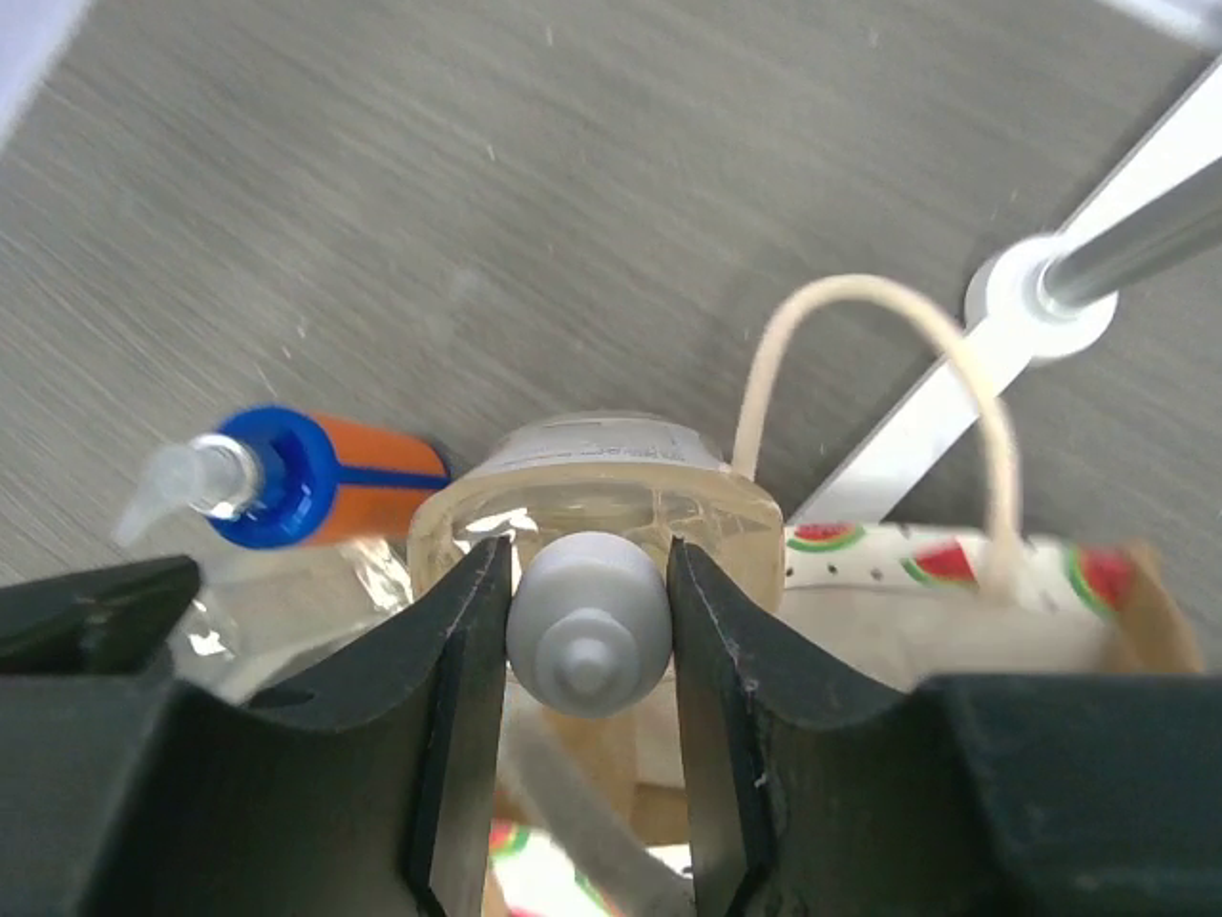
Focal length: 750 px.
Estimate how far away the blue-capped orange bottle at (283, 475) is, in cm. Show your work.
True size ≈ 5.1 cm
Edges: (280, 546), (286, 409)
Size in the image = √((286 - 280)² + (546 - 409)²) = 137 px
Depth = focal length · true size / size in the image = 750 · 5.1 / 137 = 27.9 cm
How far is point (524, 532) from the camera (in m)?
0.169
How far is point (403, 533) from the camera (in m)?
0.371
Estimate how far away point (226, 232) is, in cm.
43.7
